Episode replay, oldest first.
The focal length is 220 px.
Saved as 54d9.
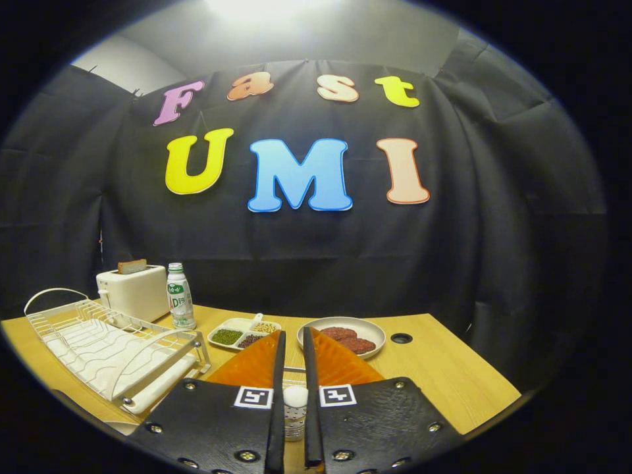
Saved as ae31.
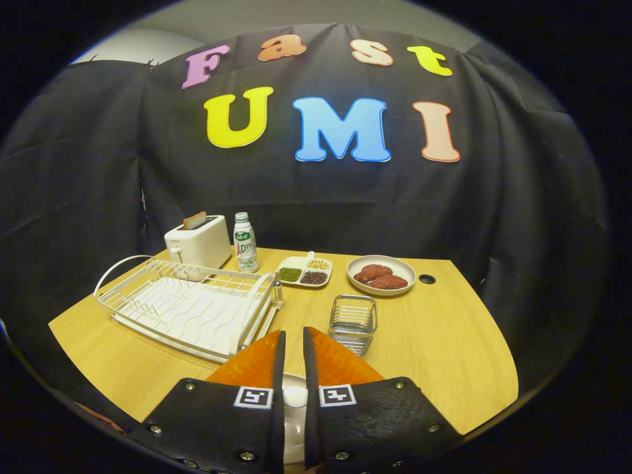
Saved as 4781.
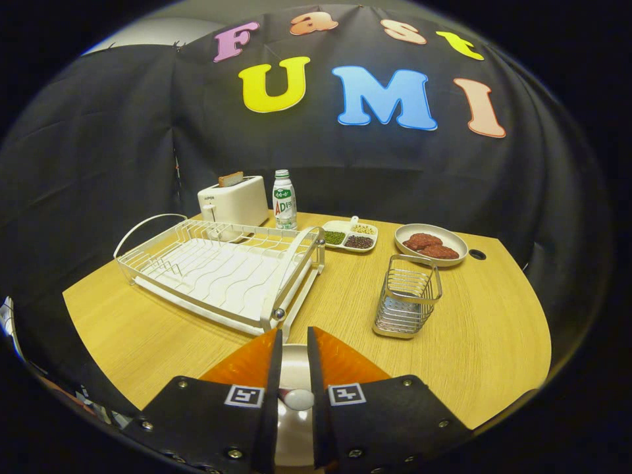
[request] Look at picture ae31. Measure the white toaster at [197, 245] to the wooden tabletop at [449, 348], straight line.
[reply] 646 mm
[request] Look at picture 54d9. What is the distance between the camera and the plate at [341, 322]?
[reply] 501 mm
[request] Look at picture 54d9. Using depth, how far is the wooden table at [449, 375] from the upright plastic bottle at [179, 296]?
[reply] 594 mm
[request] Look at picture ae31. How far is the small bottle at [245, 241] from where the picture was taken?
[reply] 573 mm
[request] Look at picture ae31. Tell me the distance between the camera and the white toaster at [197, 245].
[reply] 507 mm
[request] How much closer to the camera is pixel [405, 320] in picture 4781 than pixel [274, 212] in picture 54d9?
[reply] 435 mm
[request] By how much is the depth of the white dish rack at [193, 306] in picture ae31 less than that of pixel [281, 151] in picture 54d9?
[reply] 278 mm
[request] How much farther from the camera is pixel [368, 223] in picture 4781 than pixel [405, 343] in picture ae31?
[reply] 326 mm
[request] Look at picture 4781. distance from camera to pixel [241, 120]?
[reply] 718 mm
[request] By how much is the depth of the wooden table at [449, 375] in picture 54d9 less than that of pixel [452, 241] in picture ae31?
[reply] 538 mm
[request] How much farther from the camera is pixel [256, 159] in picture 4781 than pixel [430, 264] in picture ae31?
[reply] 133 mm
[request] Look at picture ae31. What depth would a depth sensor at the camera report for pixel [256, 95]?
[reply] 654 mm
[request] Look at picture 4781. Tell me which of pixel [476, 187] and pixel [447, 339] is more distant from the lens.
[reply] pixel [476, 187]
